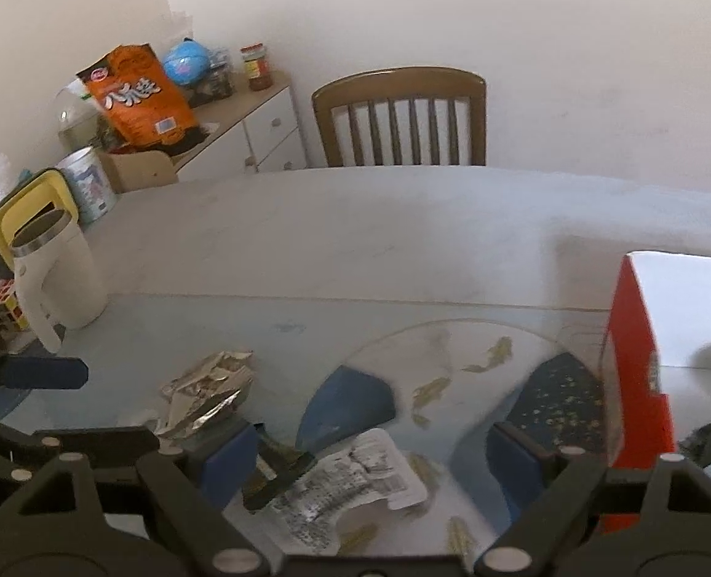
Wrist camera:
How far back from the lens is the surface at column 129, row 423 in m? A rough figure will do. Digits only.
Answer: 0.34
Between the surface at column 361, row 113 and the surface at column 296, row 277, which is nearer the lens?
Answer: surface at column 296, row 277
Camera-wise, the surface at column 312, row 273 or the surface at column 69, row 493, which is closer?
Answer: surface at column 69, row 493
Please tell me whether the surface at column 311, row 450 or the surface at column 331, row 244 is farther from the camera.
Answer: surface at column 331, row 244
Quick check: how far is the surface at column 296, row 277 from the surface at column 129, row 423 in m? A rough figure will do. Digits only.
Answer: 0.22
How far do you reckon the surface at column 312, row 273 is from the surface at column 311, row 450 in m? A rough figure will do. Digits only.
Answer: 0.21
